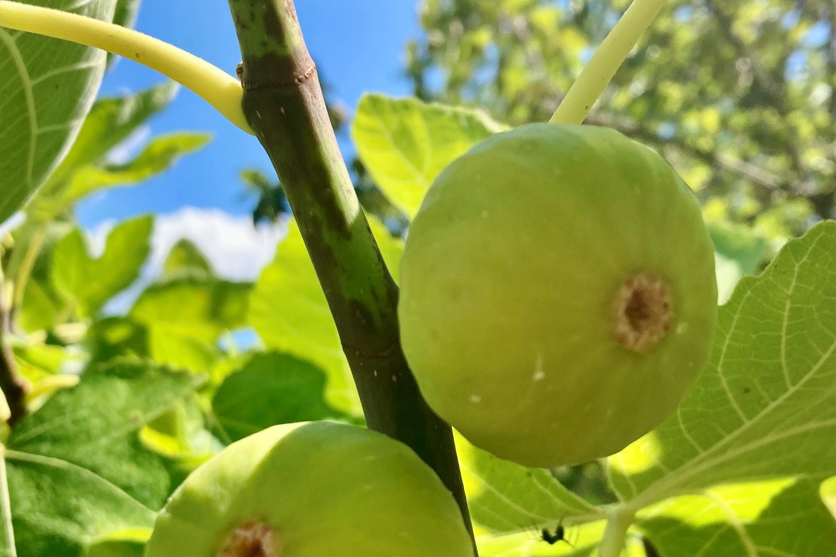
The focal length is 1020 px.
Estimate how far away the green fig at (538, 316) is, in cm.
13.1
